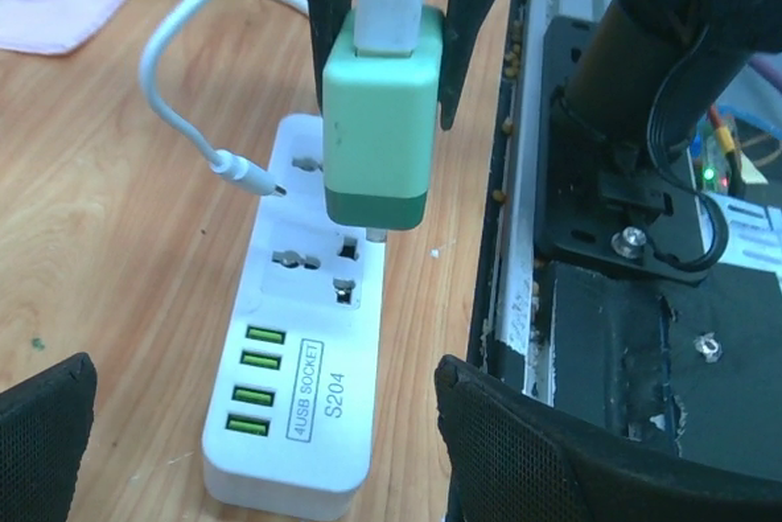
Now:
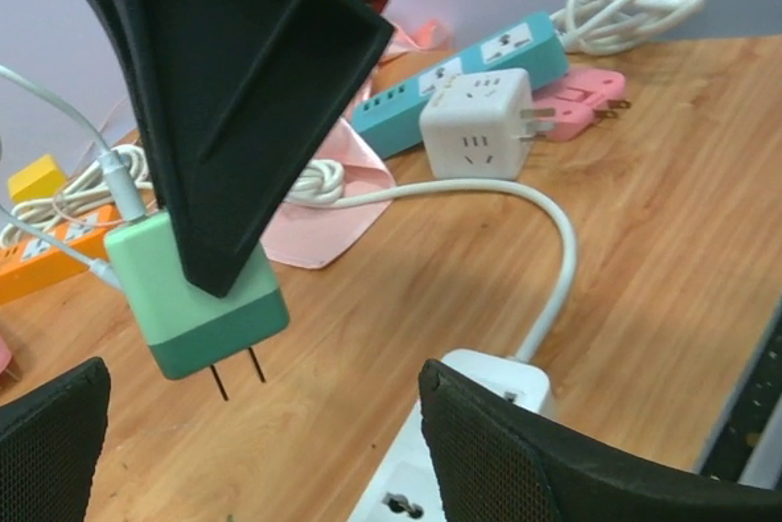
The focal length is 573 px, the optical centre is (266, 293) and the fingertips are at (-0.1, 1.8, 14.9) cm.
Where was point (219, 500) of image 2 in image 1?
[10, 325]
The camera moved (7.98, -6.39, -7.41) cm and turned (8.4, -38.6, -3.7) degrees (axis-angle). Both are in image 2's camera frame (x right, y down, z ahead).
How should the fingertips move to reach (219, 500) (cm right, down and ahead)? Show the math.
In image 1: (10, 325)
Lens distortion: small
Corrected for the turn = (10, 325) rotated by (-8.4, 38.6, 3.7) degrees = (410, 406)
Disparity in x = 410 - 219 = 191 px
Pixels from centre = 410 - 266 = 144 px
Depth = (focal length * move right - pixels from centre * move ahead) / disparity = (573 * 7.98 - 144 * (-7.41)) / 191 = (4572.54 - (-1067.04)) / 191 = 5639.58 / 191 = 29.5 cm
Right of the camera = (x - centre x) * depth / focal length = (219 - 266) * 29.5 / 573 = -2.4 cm
Down from the camera = (y - centre y) * depth / focal length = (500 - 293) * 29.5 / 573 = 10.7 cm
Offset = (right, down, depth) - fingertips = (-2.4, 10.7, 29.5) - (-0.1, 1.8, 14.9) = (-2.3, 8.9, 14.6) cm
Between the fingers? no
